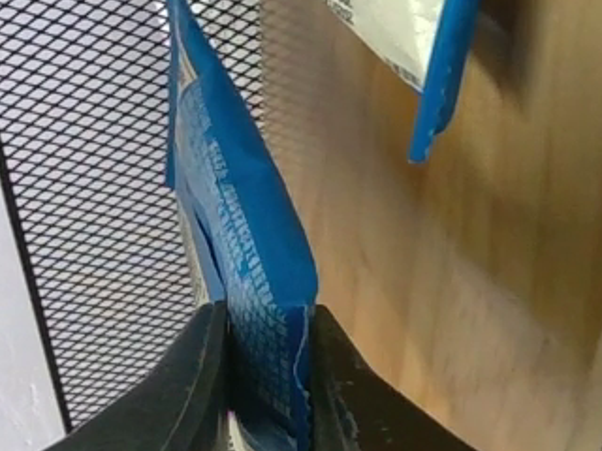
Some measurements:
[request] Which is farther out, the point at (358, 290) or the point at (452, 66)? Answer in JSON.
[reply] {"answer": "point at (358, 290)"}
[request] Is the point at (443, 297) farther from the camera than the point at (570, 14)? Answer in JSON.
[reply] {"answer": true}
[request] For this image, determine the depth of the point at (217, 183). Report lengths in centimeters. Roughly is fine. Answer in JSON.
[reply] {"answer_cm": 14}
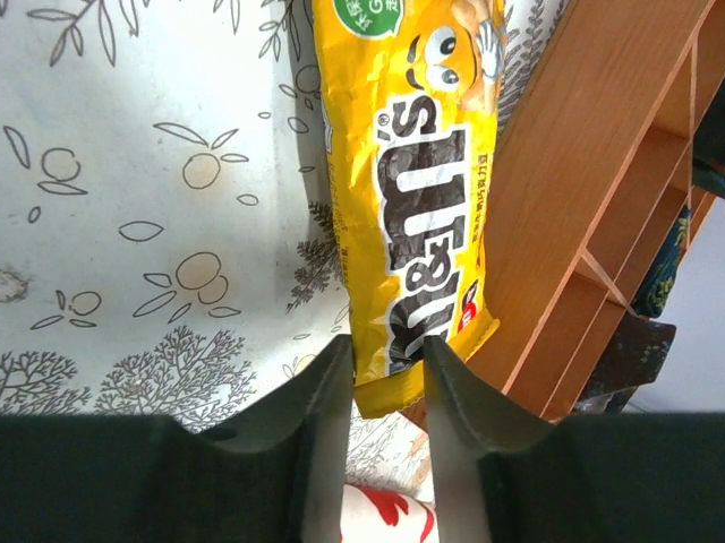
[request] Which is farther out, the point at (370, 492) or the point at (679, 236)? Answer in JSON.
[reply] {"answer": "point at (679, 236)"}
[request] Is the point at (373, 350) farther from the camera than the point at (656, 87)? Answer in JSON.
[reply] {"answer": false}
[request] For this image, determine the depth of the point at (15, 510). Report lengths in centimeters. Roughly is fine. Answer in JSON.
[reply] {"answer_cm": 3}
